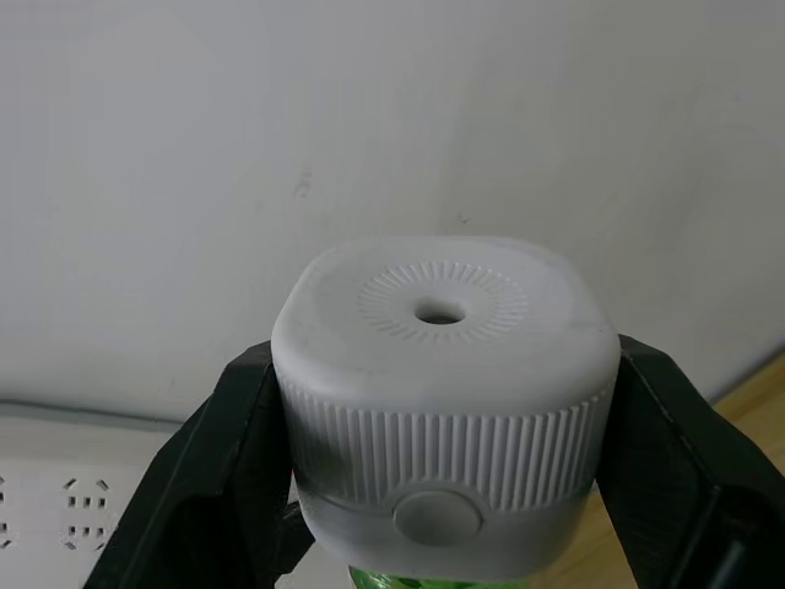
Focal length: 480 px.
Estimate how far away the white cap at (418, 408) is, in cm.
7.3
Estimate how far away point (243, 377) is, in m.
0.075
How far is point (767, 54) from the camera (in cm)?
16.3
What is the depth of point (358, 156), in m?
0.174
